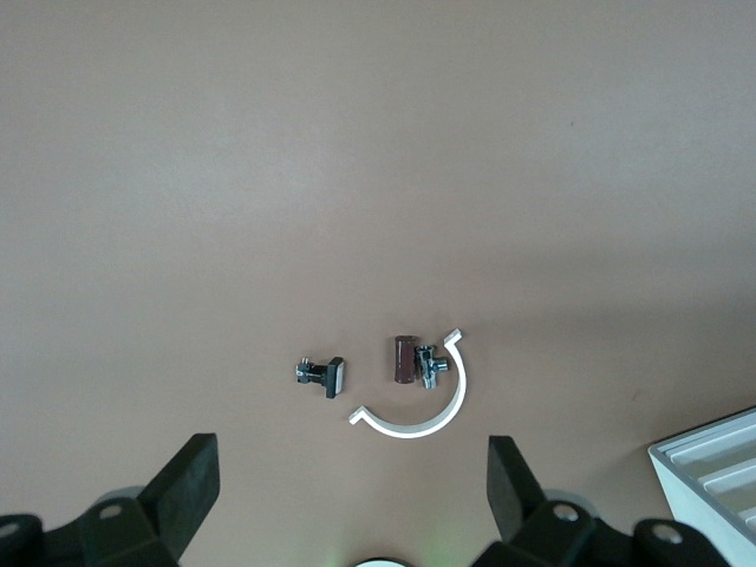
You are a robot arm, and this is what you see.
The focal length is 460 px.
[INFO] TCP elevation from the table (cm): 46.7
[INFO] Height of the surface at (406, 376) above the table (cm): 2.4
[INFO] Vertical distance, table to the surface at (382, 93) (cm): 0.0
